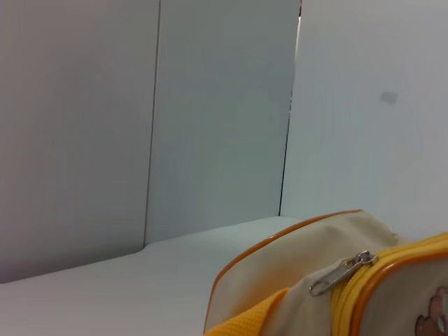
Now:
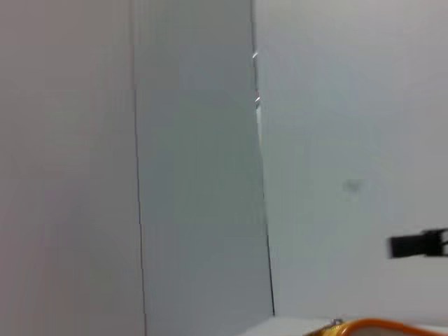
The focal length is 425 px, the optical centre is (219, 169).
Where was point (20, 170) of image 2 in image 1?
out of view
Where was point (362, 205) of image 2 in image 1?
[394, 119]
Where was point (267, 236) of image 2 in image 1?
[286, 140]
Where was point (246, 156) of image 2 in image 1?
[280, 50]
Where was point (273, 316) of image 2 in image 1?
[278, 215]
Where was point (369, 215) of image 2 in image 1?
[399, 130]
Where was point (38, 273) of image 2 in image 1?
[42, 112]
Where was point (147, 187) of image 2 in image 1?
[166, 55]
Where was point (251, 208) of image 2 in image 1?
[275, 106]
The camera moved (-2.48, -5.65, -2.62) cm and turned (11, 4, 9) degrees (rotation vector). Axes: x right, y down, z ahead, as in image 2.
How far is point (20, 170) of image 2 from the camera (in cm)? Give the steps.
Same point in image 1: out of view, so can't triangulate
Depth ~ 48.0 cm
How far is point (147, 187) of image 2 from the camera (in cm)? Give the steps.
Same point in image 1: (166, 55)
Lens distortion: small
Corrected for the turn = (166, 55) rotated by (-11, -4, -9) degrees = (127, 150)
Disparity in y = 150 - 187 = -37 px
Pixels from centre = 150 - 169 = -19 px
Depth = (focal length * move down - pixels from centre * move ahead) / disparity = (425 * (-5.65) - (-19) * (-2.62)) / (-37) = (-2401.25 - 49.78) / (-37) = -2451.03 / (-37) = 66.2 cm
